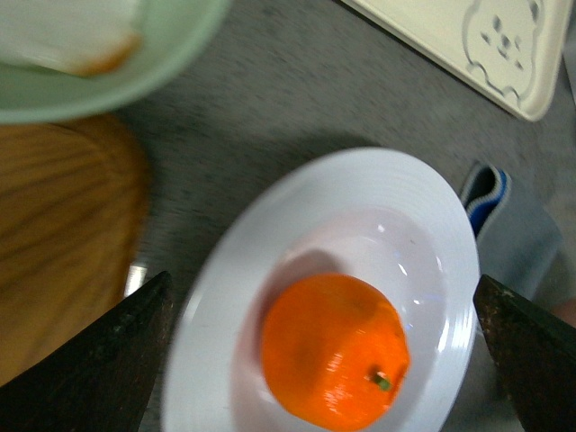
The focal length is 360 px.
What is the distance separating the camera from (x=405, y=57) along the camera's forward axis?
22.3 cm

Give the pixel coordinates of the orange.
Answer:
(335,352)

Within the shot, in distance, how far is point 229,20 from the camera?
6.12 inches

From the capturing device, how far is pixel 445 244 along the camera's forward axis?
0.721ft

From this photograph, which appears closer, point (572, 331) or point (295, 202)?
point (572, 331)

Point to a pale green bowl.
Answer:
[144,74]

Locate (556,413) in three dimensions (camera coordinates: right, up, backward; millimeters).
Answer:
(56, -40, -74)

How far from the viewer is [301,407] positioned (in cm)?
14.6

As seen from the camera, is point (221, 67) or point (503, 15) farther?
point (503, 15)

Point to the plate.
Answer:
[217,298]

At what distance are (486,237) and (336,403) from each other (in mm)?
183

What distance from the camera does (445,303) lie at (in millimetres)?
237

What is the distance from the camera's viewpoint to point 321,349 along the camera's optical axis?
0.144 meters

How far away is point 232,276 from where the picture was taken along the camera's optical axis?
138mm

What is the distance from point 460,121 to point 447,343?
0.157 meters

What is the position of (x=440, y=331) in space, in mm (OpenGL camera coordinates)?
(103, -75, -241)

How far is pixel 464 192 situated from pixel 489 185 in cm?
3.2

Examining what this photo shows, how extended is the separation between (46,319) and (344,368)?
0.112 metres

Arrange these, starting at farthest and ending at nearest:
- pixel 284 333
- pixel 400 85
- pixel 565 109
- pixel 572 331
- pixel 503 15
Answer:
pixel 565 109 → pixel 503 15 → pixel 400 85 → pixel 284 333 → pixel 572 331

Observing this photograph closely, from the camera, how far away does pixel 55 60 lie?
106mm
